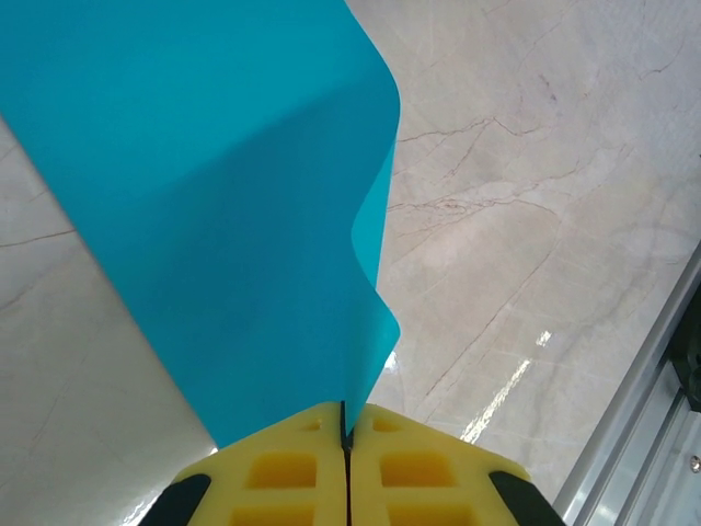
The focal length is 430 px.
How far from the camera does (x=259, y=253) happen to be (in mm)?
128

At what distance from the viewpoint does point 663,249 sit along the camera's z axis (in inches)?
10.53

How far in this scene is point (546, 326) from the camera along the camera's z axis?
20.2 cm

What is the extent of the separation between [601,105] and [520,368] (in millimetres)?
157

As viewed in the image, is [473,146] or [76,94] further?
[473,146]

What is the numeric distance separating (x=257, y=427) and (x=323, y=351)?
0.03 m

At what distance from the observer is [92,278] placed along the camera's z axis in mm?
108

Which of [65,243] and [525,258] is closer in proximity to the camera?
[65,243]

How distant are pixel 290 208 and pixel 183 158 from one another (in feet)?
0.11

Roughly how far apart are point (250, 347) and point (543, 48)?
202mm

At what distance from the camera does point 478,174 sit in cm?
18.3

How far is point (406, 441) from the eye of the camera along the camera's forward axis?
2.84 inches

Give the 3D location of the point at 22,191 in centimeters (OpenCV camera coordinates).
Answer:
(-7.6, -1.7, 10.1)

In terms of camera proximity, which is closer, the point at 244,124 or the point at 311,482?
the point at 311,482

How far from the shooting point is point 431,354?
0.16m

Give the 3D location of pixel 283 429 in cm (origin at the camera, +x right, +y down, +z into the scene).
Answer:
(-1.1, 3.0, 7.7)

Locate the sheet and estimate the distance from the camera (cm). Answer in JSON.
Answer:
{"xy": [219, 197], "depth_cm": 12.3}

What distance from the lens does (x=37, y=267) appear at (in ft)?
0.33
